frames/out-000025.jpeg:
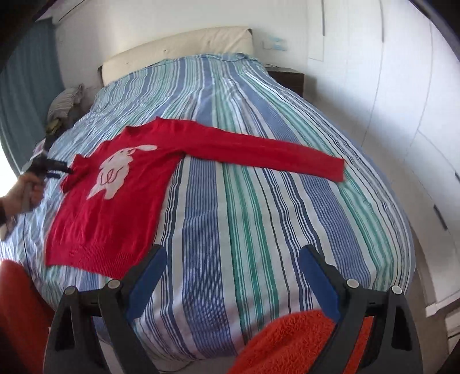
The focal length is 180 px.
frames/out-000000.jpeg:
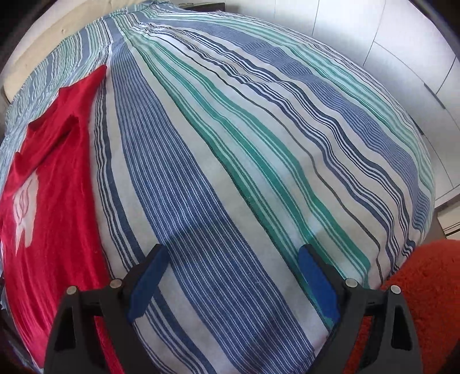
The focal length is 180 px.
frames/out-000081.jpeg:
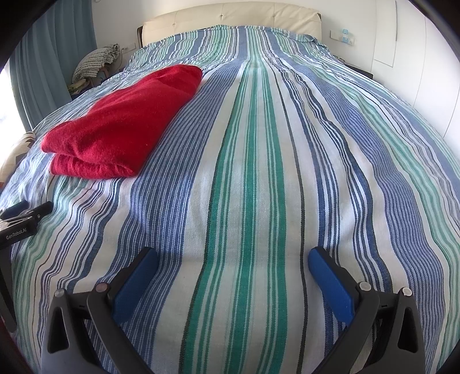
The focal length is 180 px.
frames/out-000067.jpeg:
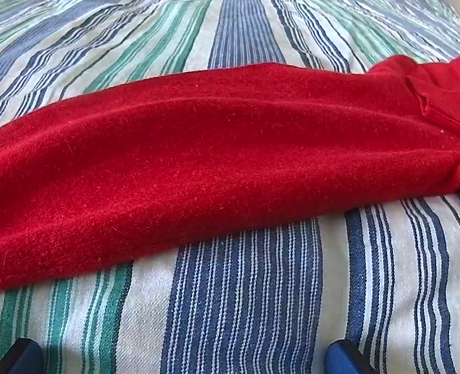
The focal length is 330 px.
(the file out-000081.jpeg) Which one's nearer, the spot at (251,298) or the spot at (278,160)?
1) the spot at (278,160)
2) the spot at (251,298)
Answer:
2) the spot at (251,298)
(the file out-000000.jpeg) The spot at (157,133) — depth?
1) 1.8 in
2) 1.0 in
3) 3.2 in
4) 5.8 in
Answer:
4) 5.8 in
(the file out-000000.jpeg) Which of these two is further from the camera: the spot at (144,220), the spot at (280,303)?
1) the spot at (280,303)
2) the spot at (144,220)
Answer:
2) the spot at (144,220)
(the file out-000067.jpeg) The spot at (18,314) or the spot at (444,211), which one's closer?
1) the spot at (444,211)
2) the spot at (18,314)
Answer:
2) the spot at (18,314)
